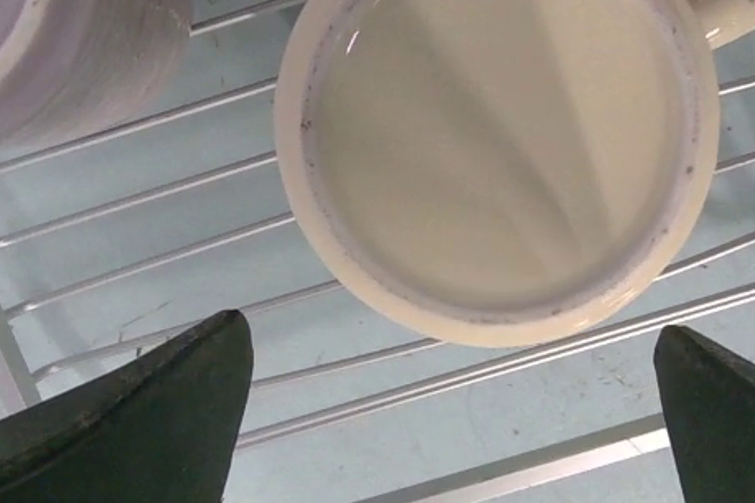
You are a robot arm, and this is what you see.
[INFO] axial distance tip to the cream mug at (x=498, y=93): 4.7 centimetres
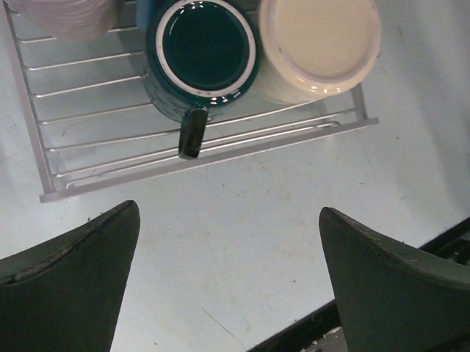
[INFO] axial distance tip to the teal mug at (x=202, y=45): 12.7 centimetres
